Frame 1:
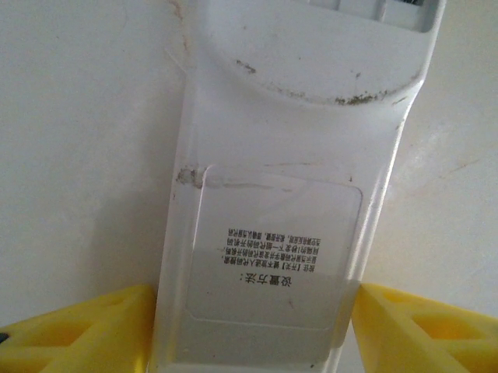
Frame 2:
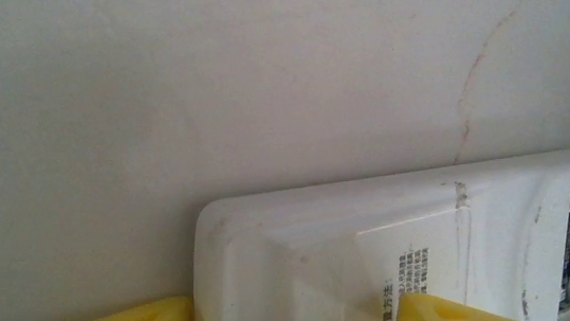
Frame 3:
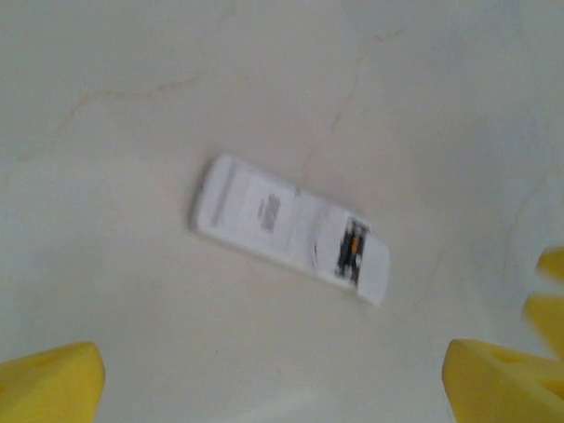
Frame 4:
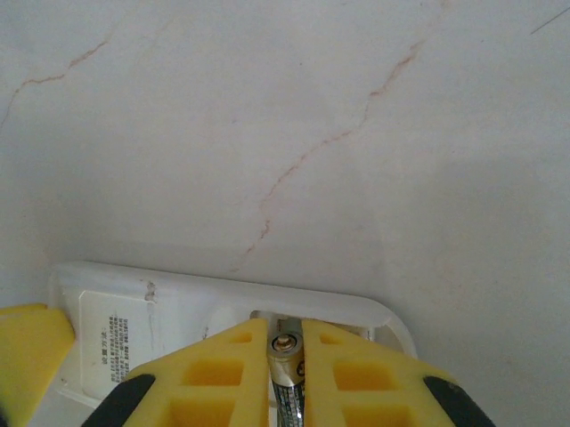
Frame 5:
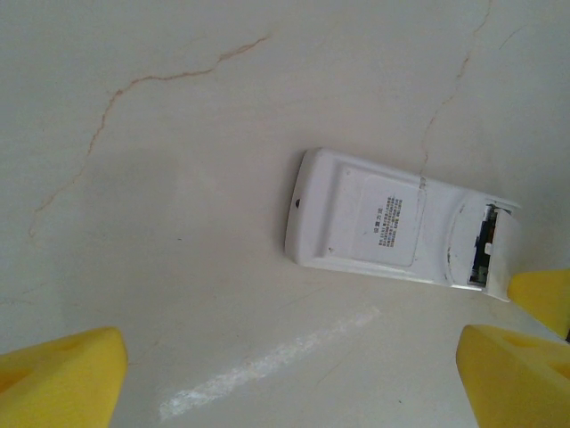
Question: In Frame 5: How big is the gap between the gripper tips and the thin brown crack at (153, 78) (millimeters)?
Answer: The separation between the fingertips and the thin brown crack at (153, 78) measures 114 mm.

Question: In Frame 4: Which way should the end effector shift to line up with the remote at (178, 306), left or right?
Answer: The remote at (178, 306) lies to the gripper's left.

